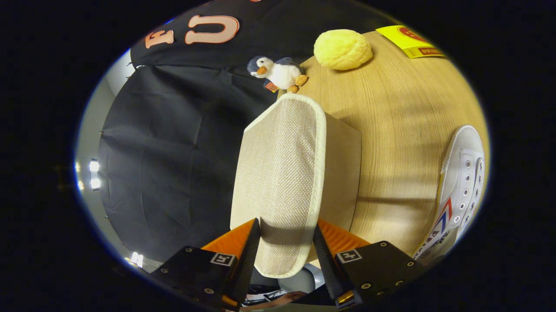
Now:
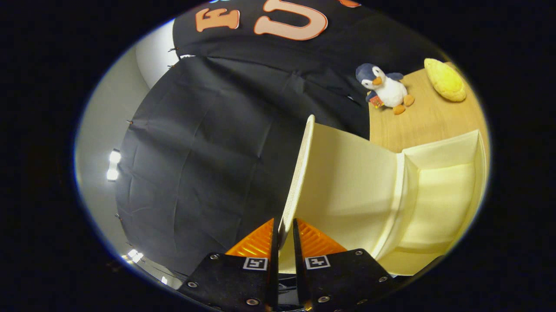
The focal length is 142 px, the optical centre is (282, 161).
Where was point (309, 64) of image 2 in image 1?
[232, 60]
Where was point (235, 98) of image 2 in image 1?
[174, 98]
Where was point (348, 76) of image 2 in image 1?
hidden
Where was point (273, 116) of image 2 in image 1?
[204, 109]
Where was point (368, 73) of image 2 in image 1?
[252, 65]
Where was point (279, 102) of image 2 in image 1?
[210, 96]
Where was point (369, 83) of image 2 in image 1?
[255, 74]
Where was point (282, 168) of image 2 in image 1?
[214, 152]
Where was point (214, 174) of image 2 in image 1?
[164, 163]
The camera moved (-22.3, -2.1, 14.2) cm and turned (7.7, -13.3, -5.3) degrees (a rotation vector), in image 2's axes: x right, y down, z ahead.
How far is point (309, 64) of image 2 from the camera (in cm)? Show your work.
Match in image 1: (232, 60)
Lens distortion: too large to triangulate
Estimated depth ≈ 58.0 cm
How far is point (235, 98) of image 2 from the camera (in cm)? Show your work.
Match in image 1: (174, 98)
Lens distortion: too large to triangulate
Estimated depth ≈ 68.4 cm
